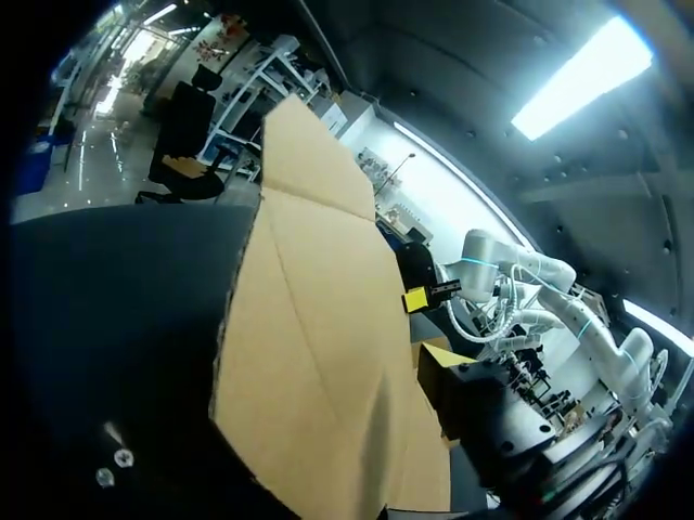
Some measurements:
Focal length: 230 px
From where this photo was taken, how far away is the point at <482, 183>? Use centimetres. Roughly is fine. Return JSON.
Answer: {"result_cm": 379}
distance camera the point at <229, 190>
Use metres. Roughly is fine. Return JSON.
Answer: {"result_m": 2.36}
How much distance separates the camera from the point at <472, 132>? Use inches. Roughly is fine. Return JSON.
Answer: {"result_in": 135}
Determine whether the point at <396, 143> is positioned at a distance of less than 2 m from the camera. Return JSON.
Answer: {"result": false}
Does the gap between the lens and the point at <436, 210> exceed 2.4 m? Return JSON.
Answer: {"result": true}
